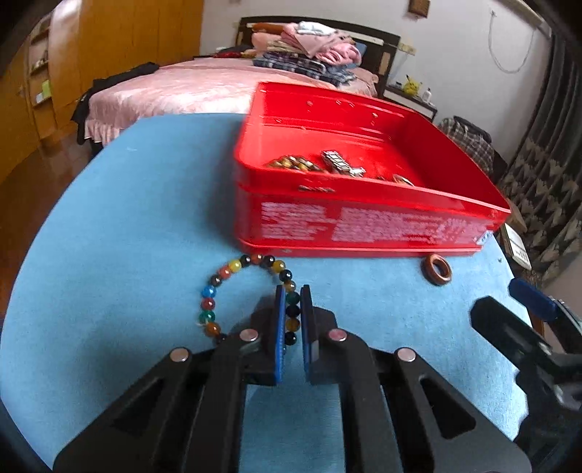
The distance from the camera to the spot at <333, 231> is 0.135 m.
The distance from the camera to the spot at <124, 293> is 0.113 m.
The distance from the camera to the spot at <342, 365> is 0.066 m.
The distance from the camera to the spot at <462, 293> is 0.150 m.
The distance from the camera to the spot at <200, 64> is 1.158 m.
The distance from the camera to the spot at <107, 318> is 0.099 m.
